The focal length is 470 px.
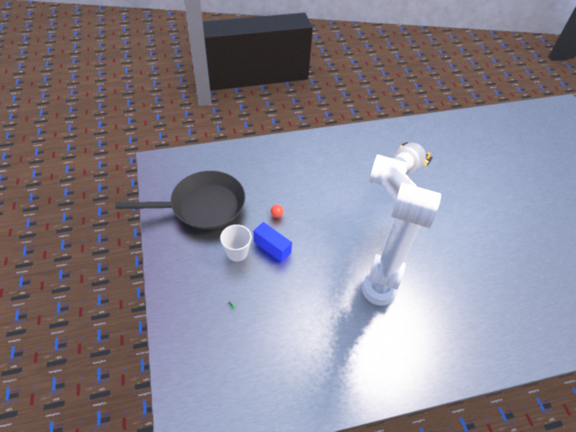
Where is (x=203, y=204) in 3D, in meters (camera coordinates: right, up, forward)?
(-0.280, 0.039, 1.542)

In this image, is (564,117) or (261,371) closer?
(261,371)

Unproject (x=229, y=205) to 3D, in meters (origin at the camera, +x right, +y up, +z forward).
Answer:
(-0.194, 0.035, 1.543)

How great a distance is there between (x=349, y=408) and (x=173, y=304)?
0.553 metres

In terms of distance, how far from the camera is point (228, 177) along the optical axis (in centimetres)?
157.4

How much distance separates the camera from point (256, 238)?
1.432 m

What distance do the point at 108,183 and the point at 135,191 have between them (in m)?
0.158

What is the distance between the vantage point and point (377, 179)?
123.1 centimetres

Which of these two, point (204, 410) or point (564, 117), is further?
point (564, 117)

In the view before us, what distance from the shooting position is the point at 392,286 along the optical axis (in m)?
1.261

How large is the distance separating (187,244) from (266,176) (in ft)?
1.235

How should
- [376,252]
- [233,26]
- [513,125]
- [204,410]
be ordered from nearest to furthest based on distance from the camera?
[204,410] → [376,252] → [513,125] → [233,26]

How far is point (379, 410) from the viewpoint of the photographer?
116.4cm

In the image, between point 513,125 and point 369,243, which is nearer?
point 369,243

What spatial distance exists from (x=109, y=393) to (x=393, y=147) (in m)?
1.443

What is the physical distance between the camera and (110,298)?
6.732ft

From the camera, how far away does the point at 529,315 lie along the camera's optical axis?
1343 millimetres

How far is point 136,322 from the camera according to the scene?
198.7 centimetres

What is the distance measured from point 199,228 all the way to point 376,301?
59.0 cm

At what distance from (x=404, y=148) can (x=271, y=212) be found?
1.499 ft

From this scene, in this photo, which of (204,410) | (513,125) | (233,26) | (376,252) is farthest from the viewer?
(233,26)

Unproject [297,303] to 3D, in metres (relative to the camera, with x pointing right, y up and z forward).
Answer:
(0.028, -0.251, 1.337)

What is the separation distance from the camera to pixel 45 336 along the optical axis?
6.343 ft
